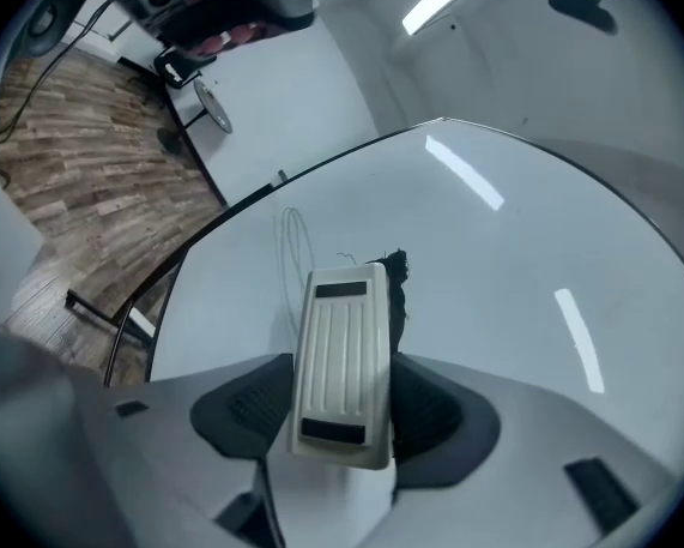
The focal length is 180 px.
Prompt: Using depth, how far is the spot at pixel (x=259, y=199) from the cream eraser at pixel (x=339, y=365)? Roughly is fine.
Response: 48 cm.

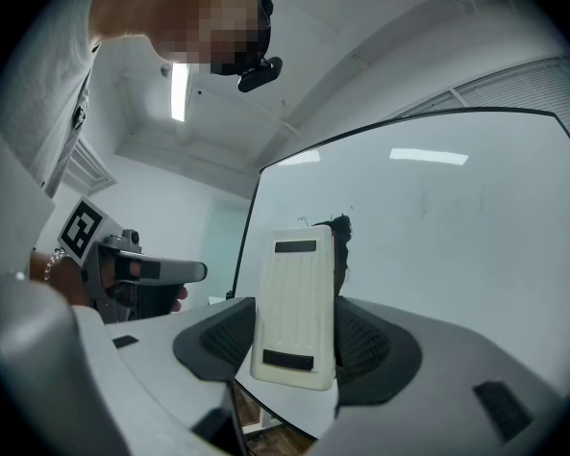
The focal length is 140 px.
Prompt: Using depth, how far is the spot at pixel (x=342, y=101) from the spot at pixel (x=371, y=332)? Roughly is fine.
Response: 207 cm.

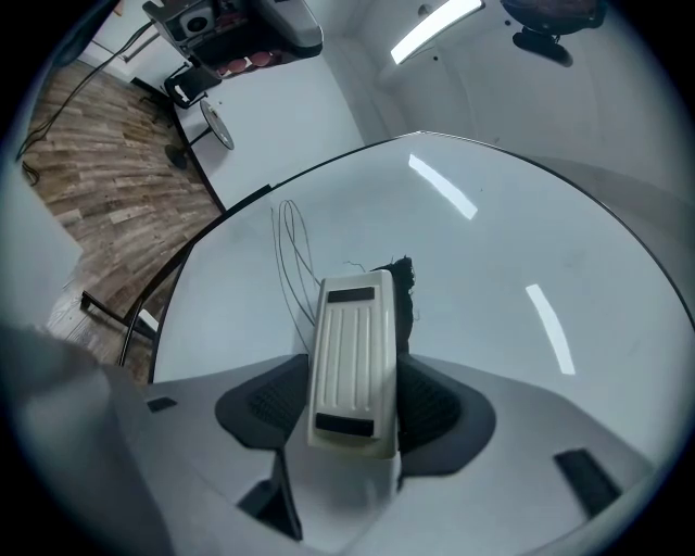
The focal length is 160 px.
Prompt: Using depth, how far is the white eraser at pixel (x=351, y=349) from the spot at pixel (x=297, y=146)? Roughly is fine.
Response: 269 cm.

